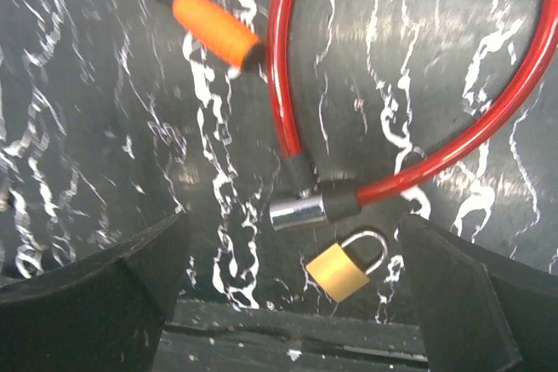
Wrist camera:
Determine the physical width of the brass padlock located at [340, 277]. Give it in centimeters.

Roughly 3.6 centimetres.

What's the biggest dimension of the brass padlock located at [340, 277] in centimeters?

Roughly 5.8 centimetres.

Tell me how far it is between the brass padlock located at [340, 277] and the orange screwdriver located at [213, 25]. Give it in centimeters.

Roughly 18.9 centimetres.

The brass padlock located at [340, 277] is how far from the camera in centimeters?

Roughly 26.3 centimetres.

